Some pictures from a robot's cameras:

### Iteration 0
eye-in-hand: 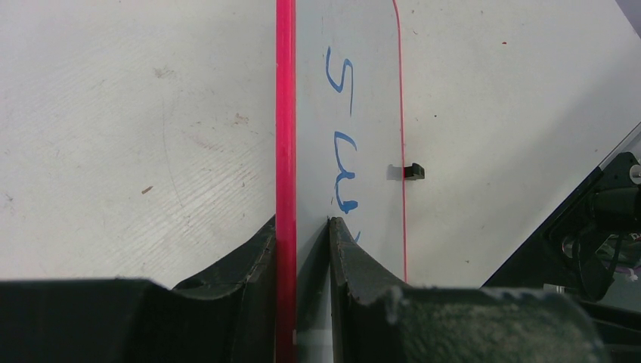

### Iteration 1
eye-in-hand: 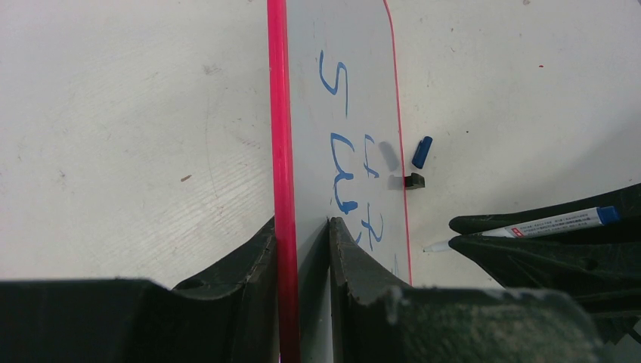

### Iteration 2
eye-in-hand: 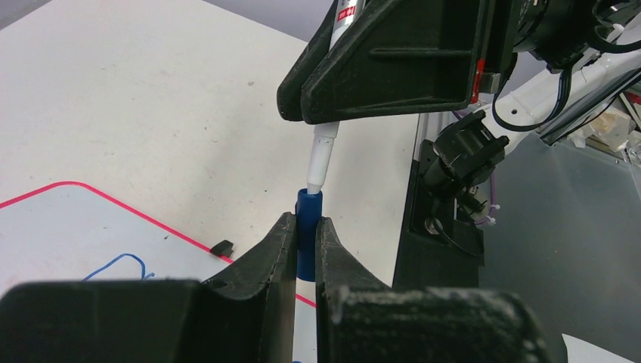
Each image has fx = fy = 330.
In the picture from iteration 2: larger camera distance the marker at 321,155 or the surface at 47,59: The surface at 47,59
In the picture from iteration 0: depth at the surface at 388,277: 83 millimeters
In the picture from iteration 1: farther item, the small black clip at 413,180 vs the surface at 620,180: The surface at 620,180
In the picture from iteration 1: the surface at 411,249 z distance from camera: 401 millimeters
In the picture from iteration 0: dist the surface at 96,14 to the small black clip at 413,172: 398 millimeters
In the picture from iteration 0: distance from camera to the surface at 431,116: 428 millimeters
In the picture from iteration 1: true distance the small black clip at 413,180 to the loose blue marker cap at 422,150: 45 millimeters
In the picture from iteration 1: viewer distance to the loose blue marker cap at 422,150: 411 millimeters
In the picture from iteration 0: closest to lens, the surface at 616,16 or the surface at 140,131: The surface at 140,131
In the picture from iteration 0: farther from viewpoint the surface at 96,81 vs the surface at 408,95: The surface at 408,95
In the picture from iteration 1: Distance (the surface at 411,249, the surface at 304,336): 313 millimeters
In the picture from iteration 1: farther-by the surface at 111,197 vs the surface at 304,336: 233 millimeters
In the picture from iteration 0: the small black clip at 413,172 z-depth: 403 millimeters
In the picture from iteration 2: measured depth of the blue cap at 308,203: 137 millimeters
